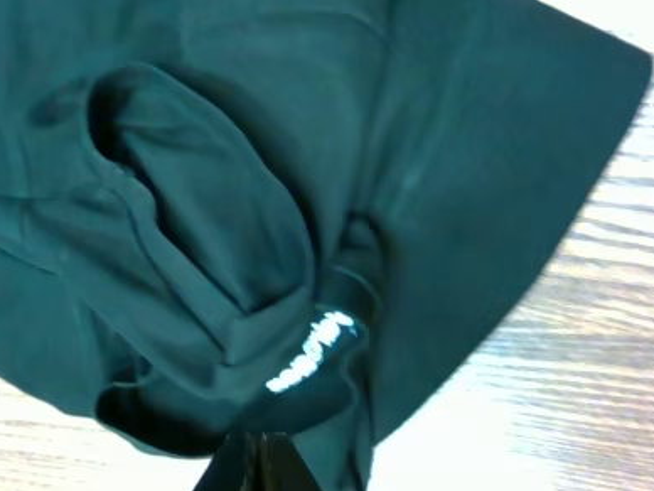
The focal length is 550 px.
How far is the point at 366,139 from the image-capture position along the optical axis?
19.5 centimetres

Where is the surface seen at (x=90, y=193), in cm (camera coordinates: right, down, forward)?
(-10.3, -2.3, 22.8)

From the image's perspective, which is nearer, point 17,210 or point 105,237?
point 105,237

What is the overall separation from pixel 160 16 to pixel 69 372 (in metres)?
0.18

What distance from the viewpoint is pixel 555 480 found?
0.24 m

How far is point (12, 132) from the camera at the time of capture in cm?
24.4

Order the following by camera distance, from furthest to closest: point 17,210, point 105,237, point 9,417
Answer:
1. point 9,417
2. point 17,210
3. point 105,237

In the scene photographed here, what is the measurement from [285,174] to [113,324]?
0.09 m

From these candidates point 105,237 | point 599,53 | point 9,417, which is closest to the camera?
point 599,53

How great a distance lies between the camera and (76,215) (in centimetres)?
22.7

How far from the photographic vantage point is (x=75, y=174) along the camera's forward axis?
0.763ft

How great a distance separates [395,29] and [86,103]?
0.397 feet

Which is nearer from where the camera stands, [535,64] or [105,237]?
[535,64]

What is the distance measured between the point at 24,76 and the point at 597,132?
0.24 meters

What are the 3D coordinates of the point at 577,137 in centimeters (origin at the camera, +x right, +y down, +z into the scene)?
(8.3, -3.6, 19.5)

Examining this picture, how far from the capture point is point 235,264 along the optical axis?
194mm

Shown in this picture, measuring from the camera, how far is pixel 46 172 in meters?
0.24

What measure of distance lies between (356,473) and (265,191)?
5.06 inches

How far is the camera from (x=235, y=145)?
19.7 cm

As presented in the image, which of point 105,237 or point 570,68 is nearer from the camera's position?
point 570,68

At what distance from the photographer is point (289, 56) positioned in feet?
0.63

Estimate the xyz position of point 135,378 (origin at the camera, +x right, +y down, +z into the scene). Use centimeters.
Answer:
(-8.2, 5.7, 22.4)

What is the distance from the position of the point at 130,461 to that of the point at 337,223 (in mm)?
193
